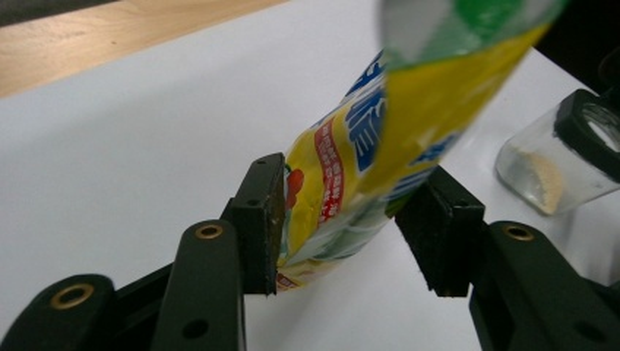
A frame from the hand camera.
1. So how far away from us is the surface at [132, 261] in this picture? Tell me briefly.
171 mm, roughly.
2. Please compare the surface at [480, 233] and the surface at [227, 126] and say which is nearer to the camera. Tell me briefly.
The surface at [480, 233] is nearer the lens.
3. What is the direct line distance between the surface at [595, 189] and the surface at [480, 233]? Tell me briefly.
It's about 266 mm.
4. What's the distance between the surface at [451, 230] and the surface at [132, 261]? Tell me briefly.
My estimate is 165 mm.
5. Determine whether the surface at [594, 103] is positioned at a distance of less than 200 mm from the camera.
No.
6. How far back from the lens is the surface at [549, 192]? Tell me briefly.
It's about 282 mm away.
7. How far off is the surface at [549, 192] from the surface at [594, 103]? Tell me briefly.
Roughly 84 mm in a straight line.
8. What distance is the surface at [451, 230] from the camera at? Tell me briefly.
Approximately 76 mm.
